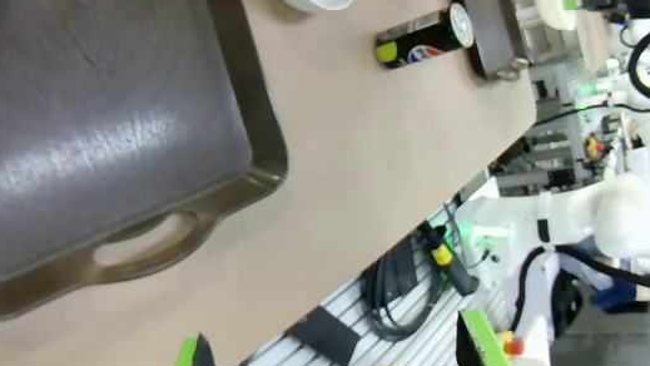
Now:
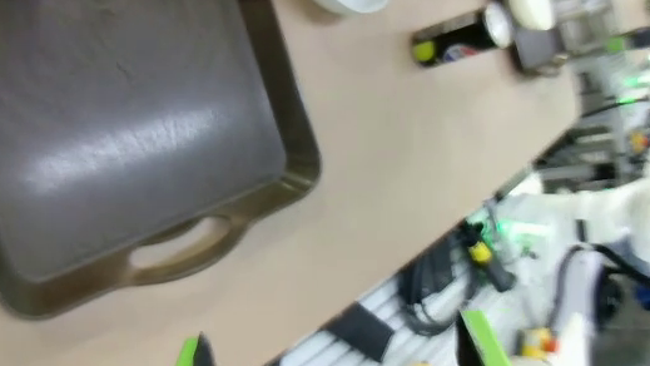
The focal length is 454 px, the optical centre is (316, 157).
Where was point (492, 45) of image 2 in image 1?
[456, 45]
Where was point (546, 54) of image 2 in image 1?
[507, 58]
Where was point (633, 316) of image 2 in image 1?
[592, 321]
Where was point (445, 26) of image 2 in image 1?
[409, 27]
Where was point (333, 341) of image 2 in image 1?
[298, 347]
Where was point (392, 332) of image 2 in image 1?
[358, 338]
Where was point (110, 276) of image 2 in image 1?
[74, 274]
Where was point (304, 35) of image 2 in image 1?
[272, 33]
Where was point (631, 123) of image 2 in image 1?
[589, 129]
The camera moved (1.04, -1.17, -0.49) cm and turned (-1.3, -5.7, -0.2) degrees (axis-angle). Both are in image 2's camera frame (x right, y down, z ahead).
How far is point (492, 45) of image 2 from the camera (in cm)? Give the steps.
Match in image 1: (456, 45)
Lens distortion: too large to triangulate
Estimated depth ~ 46.8 cm
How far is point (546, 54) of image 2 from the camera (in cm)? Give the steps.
Match in image 1: (507, 58)
Lens distortion: too large to triangulate
Estimated depth ~ 85.6 cm
